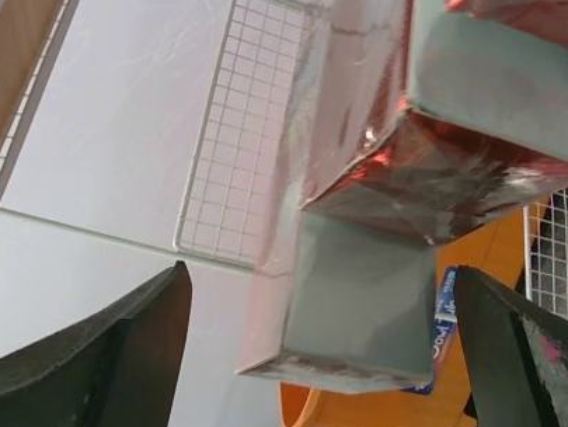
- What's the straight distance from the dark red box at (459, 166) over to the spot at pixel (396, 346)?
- The real-world distance between the dark red box at (459, 166) and the spot at pixel (396, 346) is approximately 57 millimeters.
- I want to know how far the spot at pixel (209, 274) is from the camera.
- In this image, the depth of the spot at pixel (209, 274) is roughly 705 millimeters.
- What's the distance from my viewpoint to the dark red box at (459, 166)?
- From the look of it, the dark red box at (459, 166) is 101 millimeters from the camera.
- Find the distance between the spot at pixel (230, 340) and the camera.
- The distance from the camera to the spot at pixel (230, 340) is 736 millimeters.
